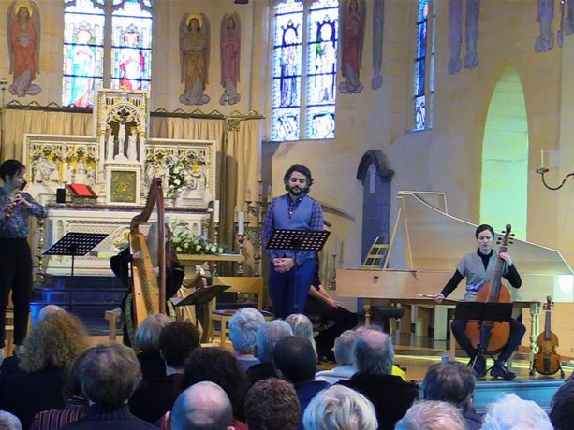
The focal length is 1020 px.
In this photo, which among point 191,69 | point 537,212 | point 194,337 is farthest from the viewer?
point 191,69

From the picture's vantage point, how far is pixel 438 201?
39.5ft

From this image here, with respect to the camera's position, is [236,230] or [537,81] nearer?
[537,81]

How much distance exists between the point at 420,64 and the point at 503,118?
3.02 m

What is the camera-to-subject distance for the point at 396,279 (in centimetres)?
935

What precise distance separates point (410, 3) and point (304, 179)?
9393mm

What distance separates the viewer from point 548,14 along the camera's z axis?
39.7 ft

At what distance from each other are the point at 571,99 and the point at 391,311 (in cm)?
322

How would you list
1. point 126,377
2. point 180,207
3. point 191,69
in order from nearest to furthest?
point 126,377 → point 180,207 → point 191,69

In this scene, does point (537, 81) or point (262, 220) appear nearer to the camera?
point (537, 81)

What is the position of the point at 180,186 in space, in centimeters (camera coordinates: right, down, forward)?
(-164, -44, 1566)

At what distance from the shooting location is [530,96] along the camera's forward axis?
12.4m

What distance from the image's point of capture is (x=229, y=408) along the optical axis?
3091 millimetres

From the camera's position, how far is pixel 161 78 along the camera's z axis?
18.8 metres

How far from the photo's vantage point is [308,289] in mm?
7826

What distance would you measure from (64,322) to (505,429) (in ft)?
7.01

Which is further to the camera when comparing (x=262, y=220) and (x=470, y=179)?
(x=262, y=220)

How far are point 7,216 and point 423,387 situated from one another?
3901 mm

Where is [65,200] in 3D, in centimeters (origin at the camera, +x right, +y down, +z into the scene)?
(-326, -21, 1490)

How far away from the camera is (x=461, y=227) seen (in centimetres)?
965

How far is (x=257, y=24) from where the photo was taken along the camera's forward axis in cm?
1880

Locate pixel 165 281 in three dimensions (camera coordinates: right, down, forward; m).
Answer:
(-0.86, 0.47, 7.17)

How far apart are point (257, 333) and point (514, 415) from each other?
2144 millimetres
